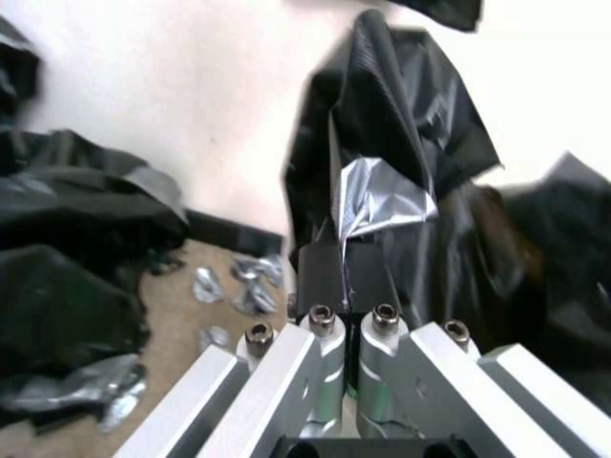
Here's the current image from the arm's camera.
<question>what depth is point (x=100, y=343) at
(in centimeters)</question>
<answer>35.6</answer>
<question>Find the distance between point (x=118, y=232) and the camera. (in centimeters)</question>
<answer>41.0</answer>
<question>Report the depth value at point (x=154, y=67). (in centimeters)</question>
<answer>47.7</answer>
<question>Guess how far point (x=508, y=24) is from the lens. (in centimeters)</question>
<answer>44.5</answer>
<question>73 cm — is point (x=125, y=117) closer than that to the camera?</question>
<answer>Yes</answer>
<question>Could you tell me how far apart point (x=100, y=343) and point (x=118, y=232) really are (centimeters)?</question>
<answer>11.1</answer>
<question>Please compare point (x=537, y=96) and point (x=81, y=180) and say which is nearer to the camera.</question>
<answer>point (x=81, y=180)</answer>
